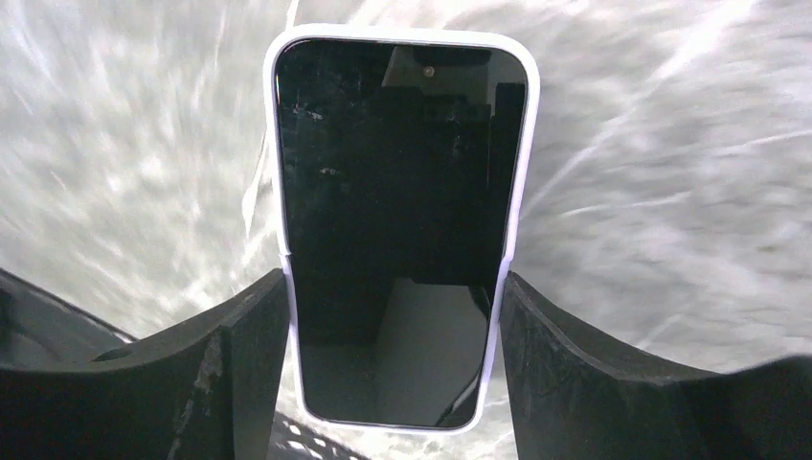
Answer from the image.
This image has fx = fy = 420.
**Question:** Say the depth of the phone near (401, 105).
A: 3.0 centimetres
B: 5.9 centimetres
C: 1.5 centimetres
D: 11.6 centimetres
**Answer:** D

**Question:** Could you tell me the width of the phone near (401, 105)?
A: 7.4 centimetres
B: 40.0 centimetres
C: 13.0 centimetres
D: 22.8 centimetres
**Answer:** A

